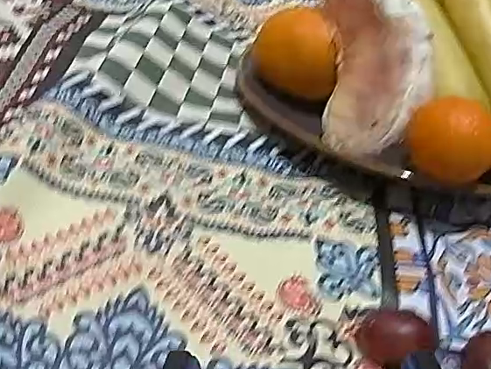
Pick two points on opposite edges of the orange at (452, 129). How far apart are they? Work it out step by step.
True size ≈ 3.4 cm
Opposite edges: (452, 96), (452, 184)
Size in pixels = 184 − 96 = 88 px
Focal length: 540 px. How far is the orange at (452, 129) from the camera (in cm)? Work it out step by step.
Distance from the camera = focal length × true size ÷ size in pixels = 540 × 3.4 ÷ 88 = 20.9 cm
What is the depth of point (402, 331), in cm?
17.5
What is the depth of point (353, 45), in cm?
22.9
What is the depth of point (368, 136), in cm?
21.8
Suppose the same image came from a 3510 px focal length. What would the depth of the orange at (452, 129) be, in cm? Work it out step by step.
Distance from the camera = focal length × true size ÷ size in pixels = 3510 × 3.4 ÷ 88 = 135.6 cm
